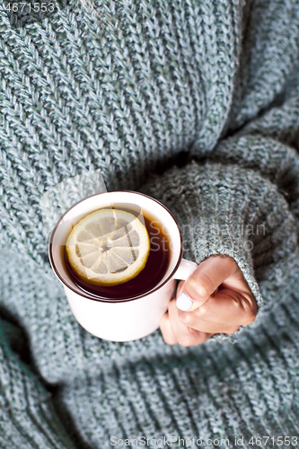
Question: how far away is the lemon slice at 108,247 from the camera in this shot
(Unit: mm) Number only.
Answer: 307

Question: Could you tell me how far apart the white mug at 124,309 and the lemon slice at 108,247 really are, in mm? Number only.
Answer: 43

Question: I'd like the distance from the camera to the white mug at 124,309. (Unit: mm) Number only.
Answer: 290

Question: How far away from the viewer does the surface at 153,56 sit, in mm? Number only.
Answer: 358

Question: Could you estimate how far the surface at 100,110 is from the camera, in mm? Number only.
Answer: 351

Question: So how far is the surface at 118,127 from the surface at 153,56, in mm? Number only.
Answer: 60

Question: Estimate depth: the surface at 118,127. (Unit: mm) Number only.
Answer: 362

